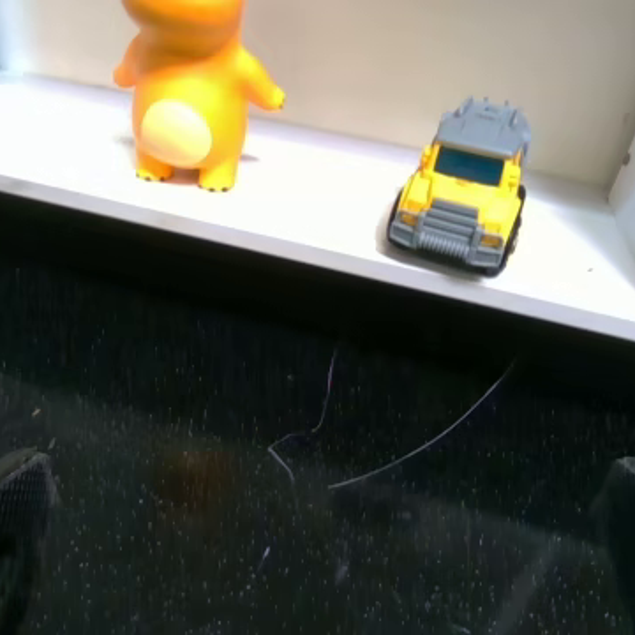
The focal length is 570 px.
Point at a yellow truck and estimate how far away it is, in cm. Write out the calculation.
Pixel: (455, 214)
Edge pixels: (420, 165), (524, 199)
Size in pixels = √((524 − 420)² + (199 − 165)²) = 109 px
Actual size ≈ 5.4 cm
Depth = focal length × actual size ÷ size in pixels = 570 × 5.4 ÷ 109 = 28.2 cm
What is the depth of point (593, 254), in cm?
32.6
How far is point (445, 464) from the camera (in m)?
0.305
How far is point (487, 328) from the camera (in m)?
0.411
